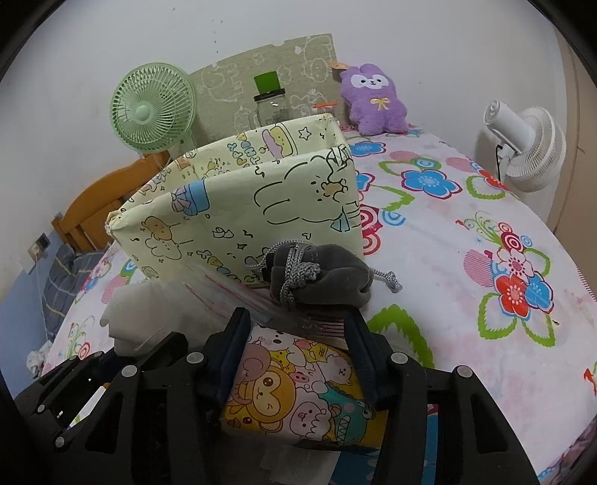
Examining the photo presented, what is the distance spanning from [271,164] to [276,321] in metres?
0.088

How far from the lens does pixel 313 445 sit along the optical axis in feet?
0.209

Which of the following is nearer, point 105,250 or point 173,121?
point 173,121

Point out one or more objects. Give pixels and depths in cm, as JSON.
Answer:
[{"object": "squashy cartoon pack", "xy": [298, 391], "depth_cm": 7.5}]

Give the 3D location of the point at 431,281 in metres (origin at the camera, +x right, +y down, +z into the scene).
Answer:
(0.099, 0.019, 0.147)

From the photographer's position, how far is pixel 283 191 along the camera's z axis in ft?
0.395

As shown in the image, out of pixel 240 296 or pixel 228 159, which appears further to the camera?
pixel 228 159

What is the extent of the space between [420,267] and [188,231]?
6.72 inches

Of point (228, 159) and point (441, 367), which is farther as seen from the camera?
point (228, 159)

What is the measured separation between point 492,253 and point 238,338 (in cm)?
20.3

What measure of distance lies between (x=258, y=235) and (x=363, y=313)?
85 mm

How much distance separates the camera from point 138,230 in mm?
139

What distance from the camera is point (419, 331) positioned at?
0.406 feet

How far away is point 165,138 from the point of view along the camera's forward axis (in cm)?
38.8

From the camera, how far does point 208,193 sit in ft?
0.397

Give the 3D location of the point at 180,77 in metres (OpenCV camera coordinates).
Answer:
(-0.229, -0.351, 0.307)

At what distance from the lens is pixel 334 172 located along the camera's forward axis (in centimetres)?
11.3

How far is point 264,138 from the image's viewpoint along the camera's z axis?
0.236m
